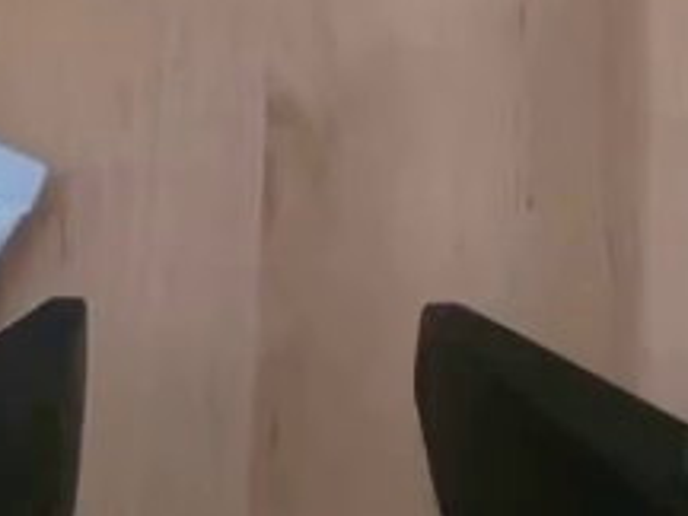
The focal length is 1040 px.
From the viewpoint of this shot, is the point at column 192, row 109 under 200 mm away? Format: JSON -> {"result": true}
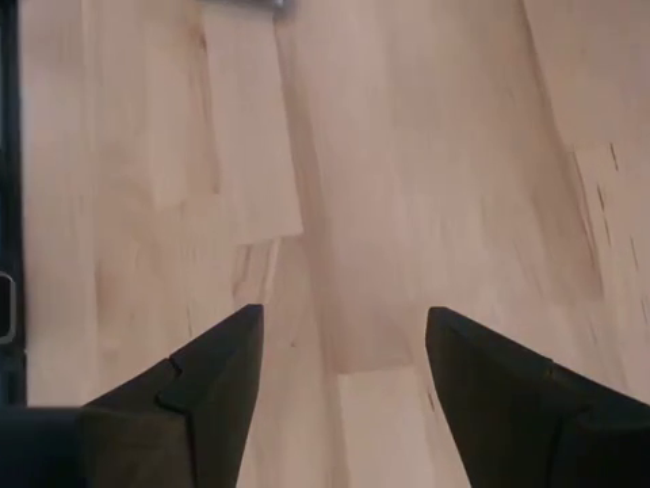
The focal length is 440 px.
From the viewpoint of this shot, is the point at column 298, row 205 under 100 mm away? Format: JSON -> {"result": false}
